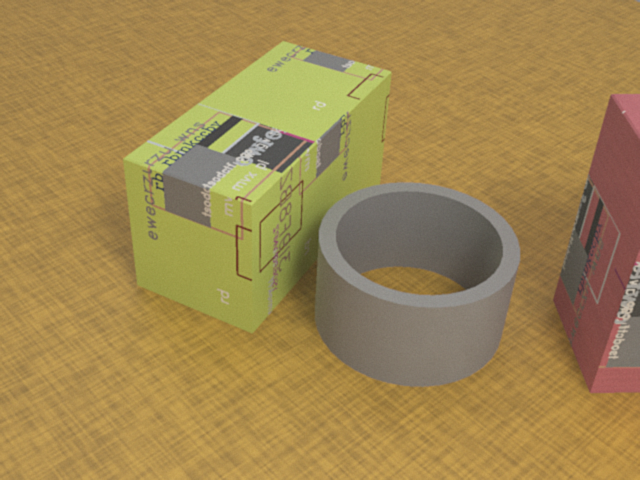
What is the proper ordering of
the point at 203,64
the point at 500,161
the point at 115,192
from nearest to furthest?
the point at 115,192 < the point at 500,161 < the point at 203,64

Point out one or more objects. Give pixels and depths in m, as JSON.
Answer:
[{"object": "box", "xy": [254, 181], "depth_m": 0.377}]

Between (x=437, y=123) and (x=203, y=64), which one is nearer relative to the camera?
(x=437, y=123)

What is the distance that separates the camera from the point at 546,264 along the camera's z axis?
0.462 metres

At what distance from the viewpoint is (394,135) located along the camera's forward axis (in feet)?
1.833

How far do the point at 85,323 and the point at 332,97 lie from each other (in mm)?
164

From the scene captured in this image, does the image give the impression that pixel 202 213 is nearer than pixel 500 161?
Yes

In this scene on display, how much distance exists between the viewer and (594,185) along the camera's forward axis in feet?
1.262

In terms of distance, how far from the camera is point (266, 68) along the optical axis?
18.11 inches

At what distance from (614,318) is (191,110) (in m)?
0.216

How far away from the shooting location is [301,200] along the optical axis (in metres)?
0.411

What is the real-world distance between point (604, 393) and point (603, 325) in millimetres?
37

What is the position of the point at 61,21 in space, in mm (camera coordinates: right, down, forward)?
(-198, -168, 669)

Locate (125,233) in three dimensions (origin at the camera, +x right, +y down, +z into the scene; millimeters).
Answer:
(-104, -3, 468)

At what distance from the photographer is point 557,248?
474mm

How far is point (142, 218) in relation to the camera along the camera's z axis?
40.4 cm

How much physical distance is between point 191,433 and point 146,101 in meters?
0.282

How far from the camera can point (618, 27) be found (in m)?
0.705
